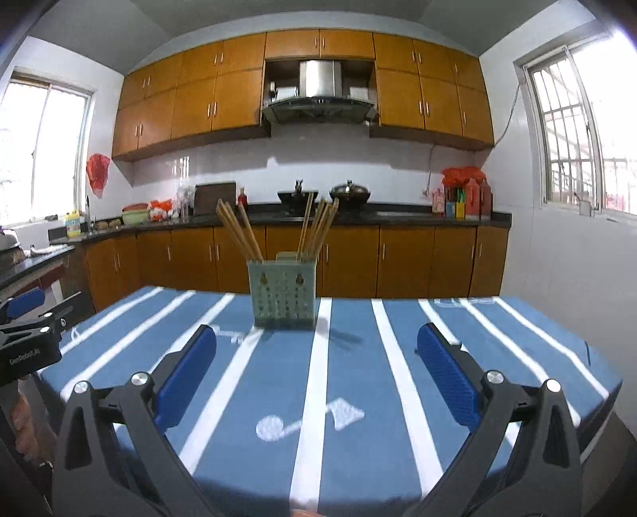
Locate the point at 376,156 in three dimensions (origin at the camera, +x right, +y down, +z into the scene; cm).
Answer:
(51.9, -91.2, 199.8)

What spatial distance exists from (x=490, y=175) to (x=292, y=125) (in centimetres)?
187.7

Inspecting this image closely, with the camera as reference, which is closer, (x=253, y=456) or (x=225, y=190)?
(x=253, y=456)

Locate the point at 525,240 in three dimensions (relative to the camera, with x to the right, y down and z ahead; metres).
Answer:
(1.587, -0.149, 1.360)

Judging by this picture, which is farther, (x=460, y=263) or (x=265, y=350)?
(x=460, y=263)

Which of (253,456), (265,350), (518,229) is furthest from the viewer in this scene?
(518,229)

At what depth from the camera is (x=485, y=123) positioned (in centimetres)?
154.4

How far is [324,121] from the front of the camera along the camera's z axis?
6.185 ft

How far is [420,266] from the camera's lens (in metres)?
1.639

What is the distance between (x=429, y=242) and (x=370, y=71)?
157.2cm

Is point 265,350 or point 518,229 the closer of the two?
point 265,350

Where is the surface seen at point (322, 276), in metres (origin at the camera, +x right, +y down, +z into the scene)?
(0.035, 0.118, 1.661)

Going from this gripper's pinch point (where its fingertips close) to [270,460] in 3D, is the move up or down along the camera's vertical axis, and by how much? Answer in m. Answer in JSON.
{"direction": "down", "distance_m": 0.179}

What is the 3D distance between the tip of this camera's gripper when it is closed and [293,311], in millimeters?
360

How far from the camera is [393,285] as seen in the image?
167.5 centimetres

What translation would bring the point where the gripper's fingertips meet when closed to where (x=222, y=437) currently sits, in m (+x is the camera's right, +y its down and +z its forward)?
(-0.112, 0.172, 0.085)

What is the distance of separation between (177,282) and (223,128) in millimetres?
1256

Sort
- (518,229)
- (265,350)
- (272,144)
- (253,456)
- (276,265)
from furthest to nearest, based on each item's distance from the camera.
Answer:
(272,144), (518,229), (276,265), (265,350), (253,456)

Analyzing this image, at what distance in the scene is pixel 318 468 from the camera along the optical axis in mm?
186

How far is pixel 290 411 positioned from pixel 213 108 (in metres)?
2.065

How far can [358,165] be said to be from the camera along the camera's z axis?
201.8 centimetres

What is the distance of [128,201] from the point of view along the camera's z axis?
2.018 metres

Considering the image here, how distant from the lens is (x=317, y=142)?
1.978 meters

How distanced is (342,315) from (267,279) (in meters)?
0.200

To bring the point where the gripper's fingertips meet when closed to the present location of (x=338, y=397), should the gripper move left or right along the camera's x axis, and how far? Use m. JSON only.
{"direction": "right", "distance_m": 0.027}

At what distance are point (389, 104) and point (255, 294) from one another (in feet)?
5.921

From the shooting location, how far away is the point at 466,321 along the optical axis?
488 millimetres
